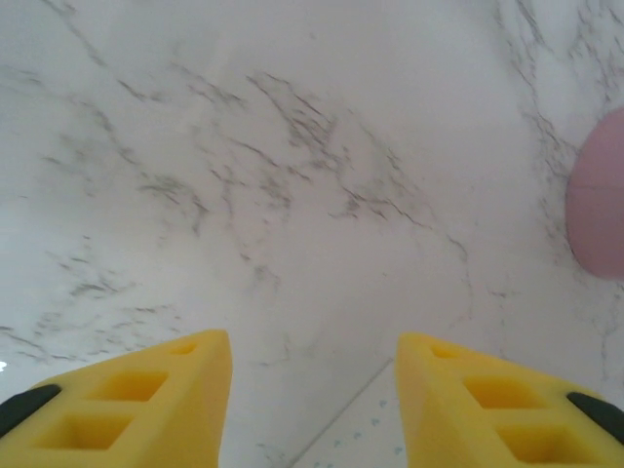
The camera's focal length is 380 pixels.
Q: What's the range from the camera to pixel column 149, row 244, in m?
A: I'd estimate 0.135 meters.
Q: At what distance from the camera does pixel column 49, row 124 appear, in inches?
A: Roughly 4.6 inches from the viewpoint.
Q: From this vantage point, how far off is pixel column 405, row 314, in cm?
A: 18.2 centimeters from the camera.
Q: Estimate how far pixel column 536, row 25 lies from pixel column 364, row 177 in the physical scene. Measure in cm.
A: Just about 11.8 centimeters.
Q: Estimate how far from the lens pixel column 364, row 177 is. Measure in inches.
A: Pixel column 364, row 177 sits about 6.4 inches away.
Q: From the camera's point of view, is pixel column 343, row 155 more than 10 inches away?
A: No.
